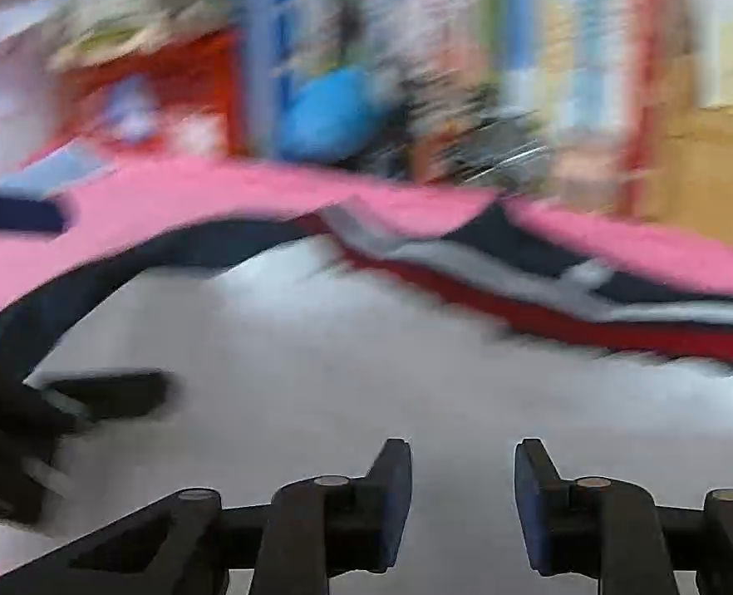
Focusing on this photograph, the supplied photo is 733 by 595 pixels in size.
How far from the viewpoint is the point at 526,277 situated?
298mm

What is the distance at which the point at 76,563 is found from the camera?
0.07 m

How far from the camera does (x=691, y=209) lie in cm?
36.8

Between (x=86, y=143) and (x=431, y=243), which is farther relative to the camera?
(x=86, y=143)

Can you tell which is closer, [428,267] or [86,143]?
[428,267]

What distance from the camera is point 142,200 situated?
531 mm

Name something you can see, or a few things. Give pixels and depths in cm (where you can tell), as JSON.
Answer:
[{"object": "bookshelf", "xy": [586, 51], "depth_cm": 41.0}, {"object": "white garment", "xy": [454, 390]}]

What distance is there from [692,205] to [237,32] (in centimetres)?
40.5

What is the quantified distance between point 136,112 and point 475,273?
49.3 centimetres

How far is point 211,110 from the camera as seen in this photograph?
565mm

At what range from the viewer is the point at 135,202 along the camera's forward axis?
527mm

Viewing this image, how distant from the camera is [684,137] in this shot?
1.174 feet

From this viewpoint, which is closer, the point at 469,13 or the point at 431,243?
the point at 431,243

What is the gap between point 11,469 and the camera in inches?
6.62

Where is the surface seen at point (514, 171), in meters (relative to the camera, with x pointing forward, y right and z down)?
(0.467, 0.113, -0.098)

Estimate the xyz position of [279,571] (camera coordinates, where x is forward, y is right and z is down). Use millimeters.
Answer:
(71, -12, 33)

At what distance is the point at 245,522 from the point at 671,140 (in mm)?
376

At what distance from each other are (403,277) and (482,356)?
2.85 inches
